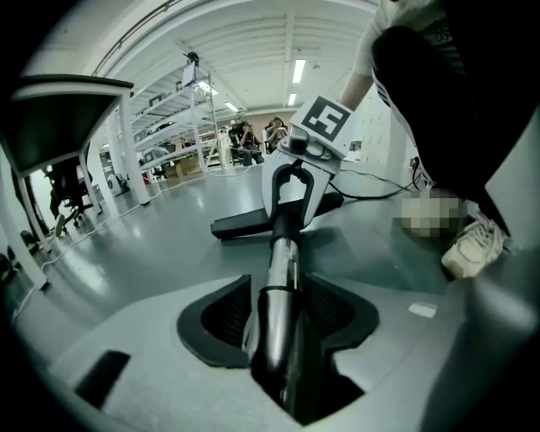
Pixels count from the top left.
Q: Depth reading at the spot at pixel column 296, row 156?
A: Approx. 20.2 centimetres
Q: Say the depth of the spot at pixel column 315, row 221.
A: Approx. 29.5 centimetres
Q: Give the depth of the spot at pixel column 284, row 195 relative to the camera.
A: Approx. 46.0 centimetres
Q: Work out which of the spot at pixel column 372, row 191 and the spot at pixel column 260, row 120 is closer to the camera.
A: The spot at pixel column 372, row 191
